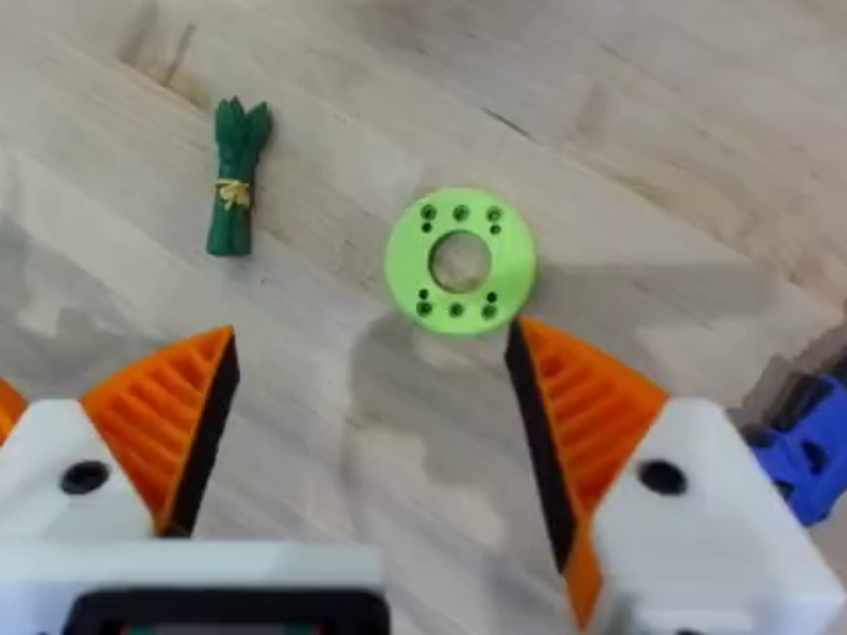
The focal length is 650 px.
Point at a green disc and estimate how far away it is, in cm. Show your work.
Location: (454, 210)
Edge pixels: (385, 261), (535, 261)
Size in the image = 535 − 385 = 150 px
Real size ≈ 8.8 cm
Distance = focal length × real size ÷ size in the image = 650 × 8.8 ÷ 150 = 38.1 cm
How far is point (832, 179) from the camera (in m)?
0.363
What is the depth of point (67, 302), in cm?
45.6
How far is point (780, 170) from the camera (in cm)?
36.8
